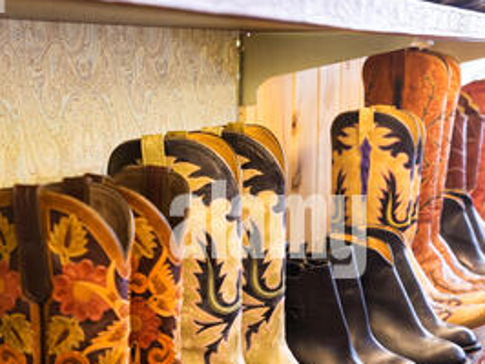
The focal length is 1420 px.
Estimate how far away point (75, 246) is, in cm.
117.6
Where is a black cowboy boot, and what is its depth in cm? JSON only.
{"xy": [327, 335], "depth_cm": 163.3}
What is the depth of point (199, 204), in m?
1.343
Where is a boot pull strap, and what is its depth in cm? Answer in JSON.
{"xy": [31, 244], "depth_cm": 117.0}
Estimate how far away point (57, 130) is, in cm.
153.9
